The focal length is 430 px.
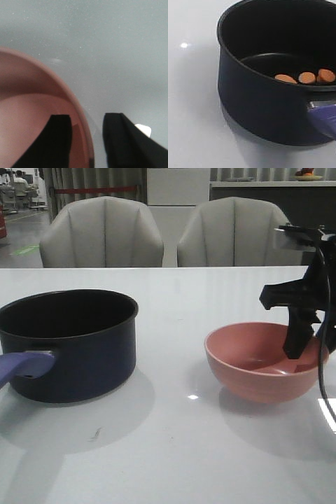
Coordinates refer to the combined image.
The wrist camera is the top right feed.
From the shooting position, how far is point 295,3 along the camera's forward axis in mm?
497

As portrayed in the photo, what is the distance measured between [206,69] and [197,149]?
0.398 feet

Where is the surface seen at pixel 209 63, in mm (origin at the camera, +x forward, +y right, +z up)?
(524, -52, 25)

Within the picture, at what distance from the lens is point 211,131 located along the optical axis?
0.443 m

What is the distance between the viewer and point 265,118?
41.7cm

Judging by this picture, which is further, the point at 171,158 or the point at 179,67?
the point at 179,67

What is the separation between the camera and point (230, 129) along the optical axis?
0.447 m

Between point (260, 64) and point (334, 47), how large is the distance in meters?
0.092

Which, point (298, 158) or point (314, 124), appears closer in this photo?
point (314, 124)

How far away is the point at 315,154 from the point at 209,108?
0.120 meters

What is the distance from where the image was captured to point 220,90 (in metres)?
0.465

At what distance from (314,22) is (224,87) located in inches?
5.58

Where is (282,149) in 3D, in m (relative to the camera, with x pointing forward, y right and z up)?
(0.434, 0.030, -0.063)

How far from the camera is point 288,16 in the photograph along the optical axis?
0.509 metres

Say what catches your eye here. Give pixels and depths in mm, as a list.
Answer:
- ham [306,76]: 517 mm

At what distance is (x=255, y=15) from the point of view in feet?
1.655

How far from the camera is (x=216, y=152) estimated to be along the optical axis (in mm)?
424

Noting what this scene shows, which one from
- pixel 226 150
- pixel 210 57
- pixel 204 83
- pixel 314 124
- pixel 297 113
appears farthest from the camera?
pixel 210 57
